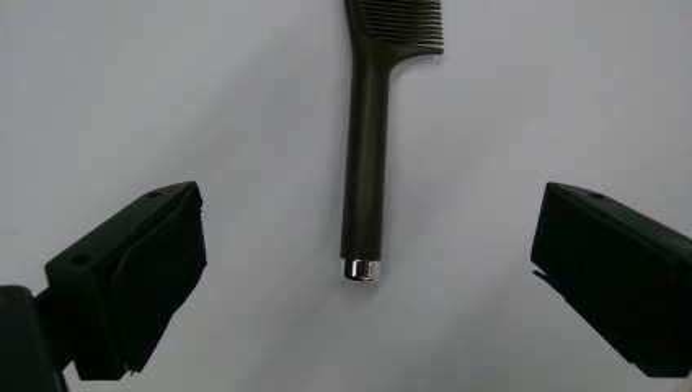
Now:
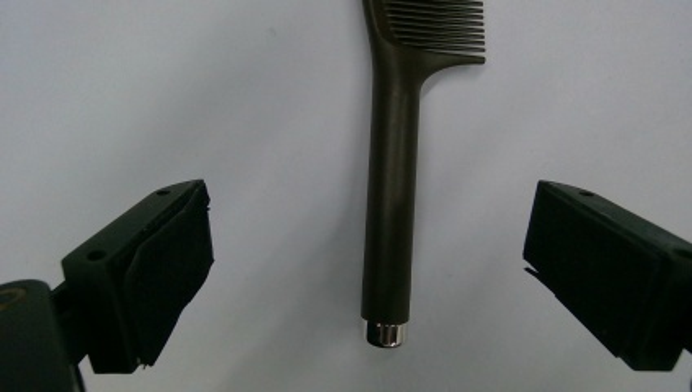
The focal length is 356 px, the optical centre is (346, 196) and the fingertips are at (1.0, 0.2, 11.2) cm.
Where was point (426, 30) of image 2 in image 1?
[394, 27]
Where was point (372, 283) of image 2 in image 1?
[350, 226]
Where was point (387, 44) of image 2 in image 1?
[363, 38]
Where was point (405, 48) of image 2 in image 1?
[377, 41]
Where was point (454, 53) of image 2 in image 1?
[417, 45]
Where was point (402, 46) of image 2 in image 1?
[375, 39]
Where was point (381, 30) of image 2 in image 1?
[358, 26]
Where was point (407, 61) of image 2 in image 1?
[378, 50]
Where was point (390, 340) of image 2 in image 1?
[366, 274]
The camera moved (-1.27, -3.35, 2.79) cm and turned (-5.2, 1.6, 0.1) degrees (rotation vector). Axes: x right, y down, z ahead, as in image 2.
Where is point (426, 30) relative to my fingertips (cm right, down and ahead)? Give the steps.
Match in image 1: (394, 27)
Lens distortion: small
With the camera's turn undone = (394, 27) rotated by (5.2, -1.6, -0.1) degrees = (386, -14)
Shift in y = -14 − 30 = -44 px
Pixels from centre = -14 − 196 = -210 px
Depth = (focal length × move down − pixels from centre × move ahead) / shift = (356 × (-3.35) − (-210) × 2.79) / (-44) = (-1192.6 − (-585.9)) / (-44) = -606.7 / (-44) = 13.8 cm
Right of the camera = (x − centre x) × depth / focal length = (426 − 346) × 13.8 / 356 = 3.1 cm
Down from the camera = (y − centre y) × depth / focal length = (30 − 196) × 13.8 / 356 = -6.4 cm
Offset = (right, down, depth) − fingertips = (3.1, -6.4, 13.8) − (1.0, 0.2, 11.2) = (2.1, -6.6, 2.6) cm
Between the fingers? no
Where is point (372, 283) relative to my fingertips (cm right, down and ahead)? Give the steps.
Match in image 1: (350, 226)
Lens distortion: small
With the camera's turn undone = (350, 226) rotated by (5.2, -1.6, -0.1) degrees = (340, 194)
Shift in y = 194 − 283 = -89 px
Pixels from centre = 194 − 196 = -2 px
Depth = (focal length × move down − pixels from centre × move ahead) / shift = (356 × (-3.35) − (-2) × 2.79) / (-89) = (-1192.6 − (-5.58)) / (-89) = -1187.02 / (-89) = 13.3 cm
Right of the camera = (x − centre x) × depth / focal length = (372 − 346) × 13.3 / 356 = 1.0 cm
Down from the camera = (y − centre y) × depth / focal length = (283 − 196) × 13.3 / 356 = 3.3 cm
Offset = (right, down, depth) − fingertips = (1.0, 3.3, 13.3) − (1.0, 0.2, 11.2) = (0.0, 3.1, 2.1) cm
Between the fingers? no
